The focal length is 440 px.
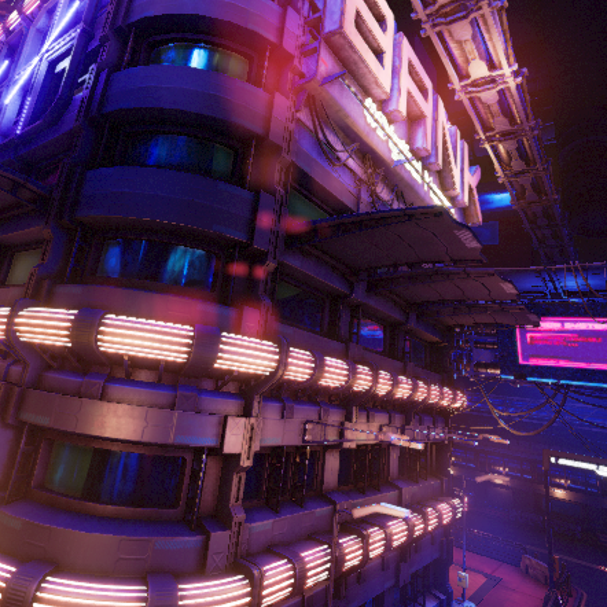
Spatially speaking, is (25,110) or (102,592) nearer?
(102,592)

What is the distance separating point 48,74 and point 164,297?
10.2 meters

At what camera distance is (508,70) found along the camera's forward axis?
2007cm

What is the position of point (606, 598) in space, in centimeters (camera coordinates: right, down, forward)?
(1647, 1593, 2824)

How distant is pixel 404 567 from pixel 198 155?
16364 mm

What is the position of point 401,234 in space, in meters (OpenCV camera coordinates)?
(2.52, -1.87, 11.62)

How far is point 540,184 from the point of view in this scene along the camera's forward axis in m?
31.5

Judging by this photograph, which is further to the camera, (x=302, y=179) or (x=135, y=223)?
(x=302, y=179)

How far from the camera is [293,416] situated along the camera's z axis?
39.7 ft

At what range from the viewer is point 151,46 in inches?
459

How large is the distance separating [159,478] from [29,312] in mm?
4591

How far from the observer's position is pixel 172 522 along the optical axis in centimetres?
957

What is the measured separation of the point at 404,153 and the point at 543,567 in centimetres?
2586

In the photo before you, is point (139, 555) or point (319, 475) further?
point (319, 475)

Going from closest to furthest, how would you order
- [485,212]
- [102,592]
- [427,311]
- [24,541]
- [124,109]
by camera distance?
1. [102,592]
2. [24,541]
3. [124,109]
4. [427,311]
5. [485,212]

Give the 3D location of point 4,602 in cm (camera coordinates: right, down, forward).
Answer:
(-511, 503, 770)

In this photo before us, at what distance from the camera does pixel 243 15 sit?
11213mm

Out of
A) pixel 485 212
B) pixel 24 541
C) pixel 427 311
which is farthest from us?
pixel 485 212

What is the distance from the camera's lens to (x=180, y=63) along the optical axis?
11340 mm

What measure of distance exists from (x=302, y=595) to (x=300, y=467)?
9.84 feet

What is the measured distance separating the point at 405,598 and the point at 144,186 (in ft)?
61.8

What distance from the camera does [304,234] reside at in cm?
1184

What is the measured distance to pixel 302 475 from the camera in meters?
13.9
